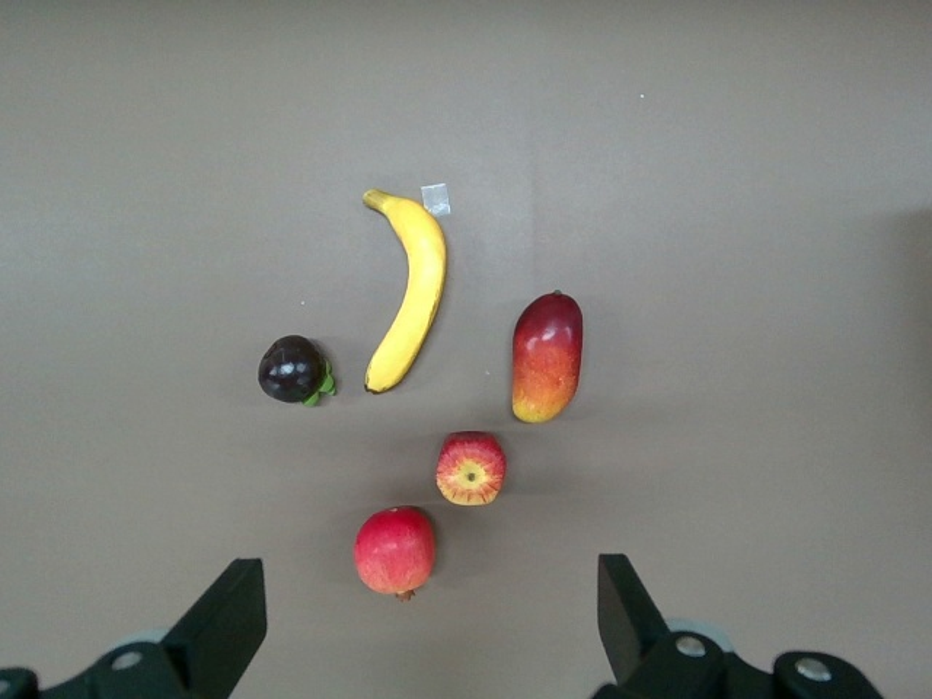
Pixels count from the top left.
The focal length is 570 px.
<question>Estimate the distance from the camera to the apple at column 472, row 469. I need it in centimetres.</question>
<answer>50.3 cm</answer>
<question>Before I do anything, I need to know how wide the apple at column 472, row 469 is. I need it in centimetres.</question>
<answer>6.1 cm</answer>
